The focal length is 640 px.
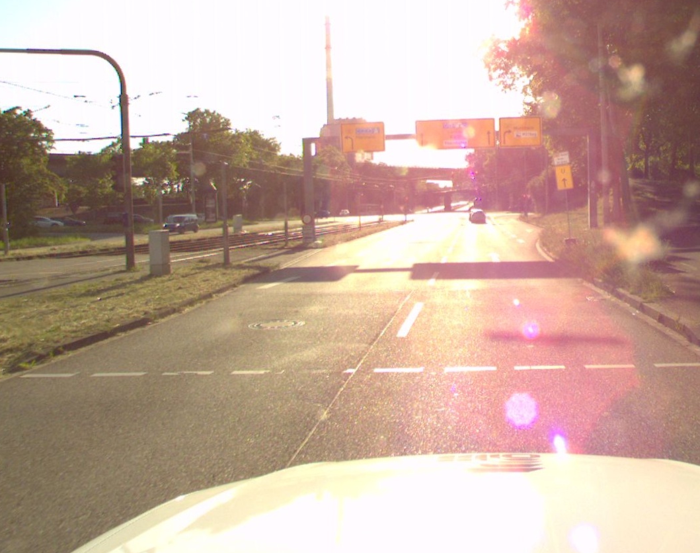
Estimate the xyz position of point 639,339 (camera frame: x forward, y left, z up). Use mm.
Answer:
(7069, -3405, -748)

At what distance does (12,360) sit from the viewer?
7.76m

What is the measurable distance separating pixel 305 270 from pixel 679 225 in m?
20.6

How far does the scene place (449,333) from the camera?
8.23 m

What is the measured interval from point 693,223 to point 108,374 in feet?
102

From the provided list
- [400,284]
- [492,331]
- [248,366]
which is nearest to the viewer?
[248,366]

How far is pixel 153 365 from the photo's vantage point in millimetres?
7238

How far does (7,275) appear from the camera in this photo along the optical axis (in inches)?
891

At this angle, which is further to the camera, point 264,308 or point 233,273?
point 233,273

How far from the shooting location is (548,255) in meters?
21.9

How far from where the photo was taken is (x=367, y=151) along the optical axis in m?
36.0

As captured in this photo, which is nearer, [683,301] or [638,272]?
[683,301]

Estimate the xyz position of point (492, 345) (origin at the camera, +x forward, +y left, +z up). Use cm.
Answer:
(728, -168, -78)

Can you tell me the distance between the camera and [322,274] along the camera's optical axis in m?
18.0

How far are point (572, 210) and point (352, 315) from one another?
2505 inches

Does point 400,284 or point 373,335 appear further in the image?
point 400,284

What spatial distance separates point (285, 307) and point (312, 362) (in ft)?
14.3

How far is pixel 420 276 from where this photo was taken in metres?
15.7

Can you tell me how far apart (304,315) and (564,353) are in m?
4.62

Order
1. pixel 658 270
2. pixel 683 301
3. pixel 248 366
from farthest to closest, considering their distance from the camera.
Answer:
pixel 658 270 → pixel 683 301 → pixel 248 366

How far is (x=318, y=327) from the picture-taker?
9.09 metres

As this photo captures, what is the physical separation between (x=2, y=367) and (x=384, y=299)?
5829 mm

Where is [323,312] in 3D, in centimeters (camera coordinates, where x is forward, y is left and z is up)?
(1047, 30, -53)
